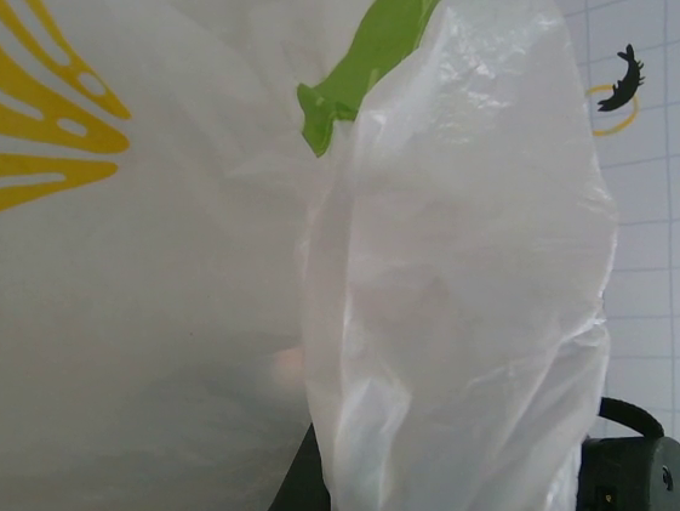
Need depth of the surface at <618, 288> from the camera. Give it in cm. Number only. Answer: 67.5
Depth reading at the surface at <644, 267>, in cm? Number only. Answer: 65.9
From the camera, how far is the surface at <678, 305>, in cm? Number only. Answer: 64.7
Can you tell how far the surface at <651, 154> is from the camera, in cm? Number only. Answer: 63.9
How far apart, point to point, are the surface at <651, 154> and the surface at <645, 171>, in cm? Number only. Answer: 2.3
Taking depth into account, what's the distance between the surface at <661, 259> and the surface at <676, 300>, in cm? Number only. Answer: 6.0
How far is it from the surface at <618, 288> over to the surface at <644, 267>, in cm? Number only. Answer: 4.2
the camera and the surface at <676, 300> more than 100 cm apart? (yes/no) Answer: No.
